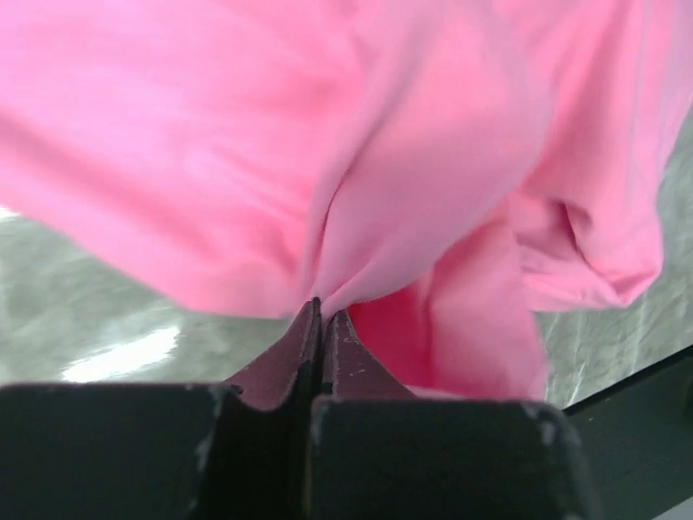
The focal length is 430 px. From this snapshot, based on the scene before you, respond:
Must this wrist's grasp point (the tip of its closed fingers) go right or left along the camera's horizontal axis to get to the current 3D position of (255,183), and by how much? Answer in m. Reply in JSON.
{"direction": "left", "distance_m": 0.039}

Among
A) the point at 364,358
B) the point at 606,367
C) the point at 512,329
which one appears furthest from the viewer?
the point at 606,367

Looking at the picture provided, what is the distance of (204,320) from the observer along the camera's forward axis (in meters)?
0.223

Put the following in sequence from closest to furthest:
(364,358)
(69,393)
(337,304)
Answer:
(69,393) < (364,358) < (337,304)

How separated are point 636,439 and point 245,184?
32.5 cm

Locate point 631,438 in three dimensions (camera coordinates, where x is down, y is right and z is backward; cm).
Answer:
(12.7, 20.8, -30.4)

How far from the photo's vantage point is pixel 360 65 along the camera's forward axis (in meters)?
0.204

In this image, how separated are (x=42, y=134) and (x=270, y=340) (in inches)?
5.70

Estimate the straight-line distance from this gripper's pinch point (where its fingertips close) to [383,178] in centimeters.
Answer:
8.5

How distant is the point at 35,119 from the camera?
18.6 cm

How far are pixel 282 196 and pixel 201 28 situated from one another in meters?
0.085

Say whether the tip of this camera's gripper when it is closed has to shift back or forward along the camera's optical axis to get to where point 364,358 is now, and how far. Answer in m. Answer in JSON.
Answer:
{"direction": "back", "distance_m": 0.054}

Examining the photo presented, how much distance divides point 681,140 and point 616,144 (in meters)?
0.115

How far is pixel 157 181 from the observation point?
0.201 metres

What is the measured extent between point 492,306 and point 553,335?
0.088 m

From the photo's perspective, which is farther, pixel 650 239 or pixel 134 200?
pixel 650 239

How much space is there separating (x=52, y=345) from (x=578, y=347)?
312 mm

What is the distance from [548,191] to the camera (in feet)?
0.734

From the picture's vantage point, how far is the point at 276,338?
0.234 metres

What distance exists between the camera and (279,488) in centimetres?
6.2

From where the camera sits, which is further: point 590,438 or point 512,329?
point 590,438

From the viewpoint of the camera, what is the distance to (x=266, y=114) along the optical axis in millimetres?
208

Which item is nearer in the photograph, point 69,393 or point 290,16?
point 69,393

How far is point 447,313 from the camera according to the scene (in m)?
0.215

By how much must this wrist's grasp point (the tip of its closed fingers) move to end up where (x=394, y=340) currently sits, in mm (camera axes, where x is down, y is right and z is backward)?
(21, 30, -60)

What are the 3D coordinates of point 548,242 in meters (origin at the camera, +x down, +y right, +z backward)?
(-0.011, 0.113, -0.234)

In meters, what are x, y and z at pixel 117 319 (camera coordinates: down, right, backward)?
(0.028, -0.115, -0.213)
